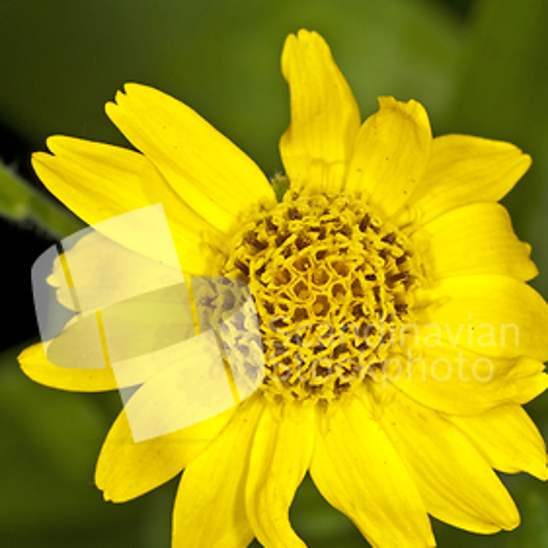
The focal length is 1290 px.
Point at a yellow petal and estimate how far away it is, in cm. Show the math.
Position in the image: (123, 194)
Endpoints: (38, 153), (215, 254)
Span in the image = √((215 − 38)² + (254 − 153)²) = 204 px
Real span ≈ 1.9 cm
Depth = focal length × real span / span in the image = 1290 × 1.9 / 204 = 12.0 cm
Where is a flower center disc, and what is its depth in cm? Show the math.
Position in the image: (322, 291)
Endpoints: (316, 195), (328, 398)
Span in the image = √((328 − 316)² + (398 − 195)²) = 203 px
Real span ≈ 1.9 cm
Depth = focal length × real span / span in the image = 1290 × 1.9 / 203 = 12.1 cm
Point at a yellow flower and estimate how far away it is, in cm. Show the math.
Position in the image: (340, 309)
Endpoints: (156, 90), (433, 543)
Span in the image = √((433 − 156)² + (543 − 90)²) = 531 px
Real span ≈ 5.0 cm
Depth = focal length × real span / span in the image = 1290 × 5.0 / 531 = 12.1 cm
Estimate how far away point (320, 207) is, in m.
0.125
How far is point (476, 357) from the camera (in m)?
0.123
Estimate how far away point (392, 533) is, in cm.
11.9
